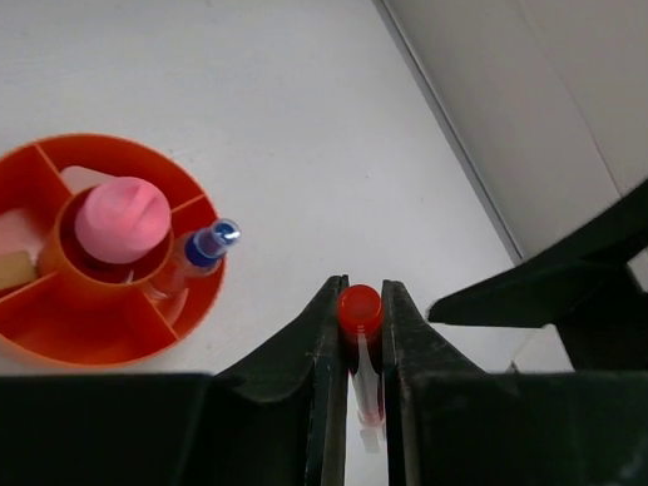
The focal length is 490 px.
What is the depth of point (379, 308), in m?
0.111
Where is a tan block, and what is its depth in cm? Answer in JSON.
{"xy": [9, 272], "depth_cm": 30.4}
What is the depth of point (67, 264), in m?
0.261
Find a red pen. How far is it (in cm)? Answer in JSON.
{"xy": [361, 310], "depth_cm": 11.0}
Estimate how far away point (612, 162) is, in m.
0.668
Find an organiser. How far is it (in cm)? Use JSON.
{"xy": [78, 331], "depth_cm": 32.9}
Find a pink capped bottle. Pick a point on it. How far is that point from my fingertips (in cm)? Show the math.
Where the fingertips would meet: at (369, 288), depth ≈ 14.9 cm
Pink capped bottle: at (125, 219), depth ≈ 24.8 cm
Forward = object depth − fingertip depth = 24.8 − 14.9 = 9.9 cm
Right of the fingertips ≈ -12.8 cm
Down from the fingertips ≈ -2.4 cm
Straight-line distance = √(forward² + right² + down²) = √(9.9² + (-12.8)² + (-2.4)²) = 16.4 cm
